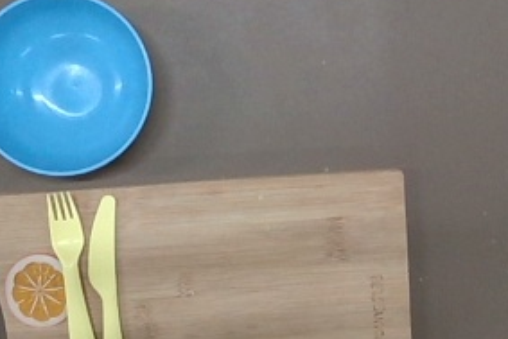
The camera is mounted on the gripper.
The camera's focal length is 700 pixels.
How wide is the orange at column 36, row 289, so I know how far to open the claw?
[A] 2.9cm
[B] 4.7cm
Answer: [B] 4.7cm
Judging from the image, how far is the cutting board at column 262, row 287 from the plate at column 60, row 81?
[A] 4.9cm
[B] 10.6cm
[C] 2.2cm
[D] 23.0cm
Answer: [D] 23.0cm
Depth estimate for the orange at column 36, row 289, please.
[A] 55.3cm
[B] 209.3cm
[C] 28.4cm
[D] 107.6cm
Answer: [A] 55.3cm
